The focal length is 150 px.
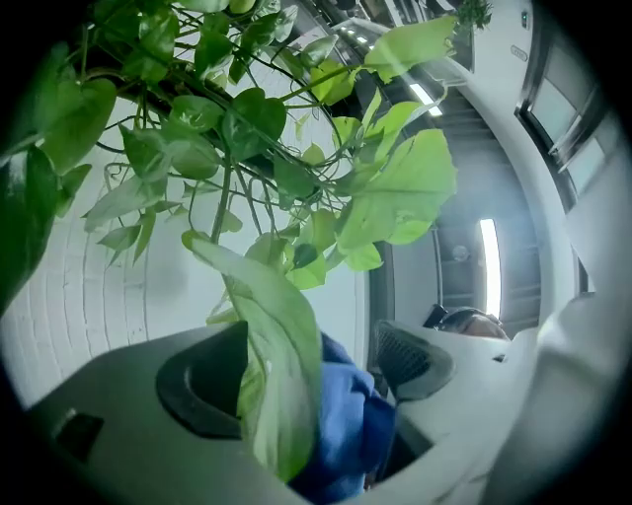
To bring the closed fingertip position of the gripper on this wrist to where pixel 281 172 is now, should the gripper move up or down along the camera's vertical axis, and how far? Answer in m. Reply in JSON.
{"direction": "up", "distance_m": 0.179}

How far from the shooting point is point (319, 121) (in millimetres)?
1395

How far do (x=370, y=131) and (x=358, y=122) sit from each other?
7.8cm

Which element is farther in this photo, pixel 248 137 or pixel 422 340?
pixel 248 137

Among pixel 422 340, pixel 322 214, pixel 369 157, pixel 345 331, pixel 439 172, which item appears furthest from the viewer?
pixel 345 331

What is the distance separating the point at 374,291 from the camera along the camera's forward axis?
216.4cm

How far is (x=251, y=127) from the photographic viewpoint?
0.537ft

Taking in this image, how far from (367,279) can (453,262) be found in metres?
1.273

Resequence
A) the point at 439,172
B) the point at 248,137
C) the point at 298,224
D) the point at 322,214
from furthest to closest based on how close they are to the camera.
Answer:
the point at 298,224
the point at 322,214
the point at 248,137
the point at 439,172

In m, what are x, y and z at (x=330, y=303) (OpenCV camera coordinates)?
(0.123, 0.427, 1.171)

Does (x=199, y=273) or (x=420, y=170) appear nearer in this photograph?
(x=420, y=170)

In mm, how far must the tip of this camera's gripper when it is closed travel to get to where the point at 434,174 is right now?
182

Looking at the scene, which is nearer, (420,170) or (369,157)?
(420,170)

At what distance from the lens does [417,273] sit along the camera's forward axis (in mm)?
1694

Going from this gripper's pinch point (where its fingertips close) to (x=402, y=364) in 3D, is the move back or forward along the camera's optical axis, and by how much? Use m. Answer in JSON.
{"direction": "back", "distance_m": 0.055}

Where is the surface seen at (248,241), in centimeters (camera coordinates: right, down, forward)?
(-29.4, -4.4, 61.9)

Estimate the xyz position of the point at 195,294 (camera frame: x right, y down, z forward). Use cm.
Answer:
(-40.4, 14.6, 41.0)

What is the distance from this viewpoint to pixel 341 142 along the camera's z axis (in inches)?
12.23

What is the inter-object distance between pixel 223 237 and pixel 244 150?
1.377 ft

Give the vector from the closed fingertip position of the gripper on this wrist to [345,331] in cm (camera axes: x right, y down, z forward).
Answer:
(29.4, 76.6, 127.0)

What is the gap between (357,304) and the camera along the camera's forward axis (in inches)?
65.67

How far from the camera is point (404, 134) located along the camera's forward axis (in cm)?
194.5

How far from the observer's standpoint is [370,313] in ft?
7.042

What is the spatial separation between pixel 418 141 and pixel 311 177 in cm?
18.3

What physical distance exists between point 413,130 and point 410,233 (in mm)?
3298

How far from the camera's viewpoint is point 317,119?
135.4 cm

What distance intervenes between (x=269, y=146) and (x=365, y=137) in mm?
204
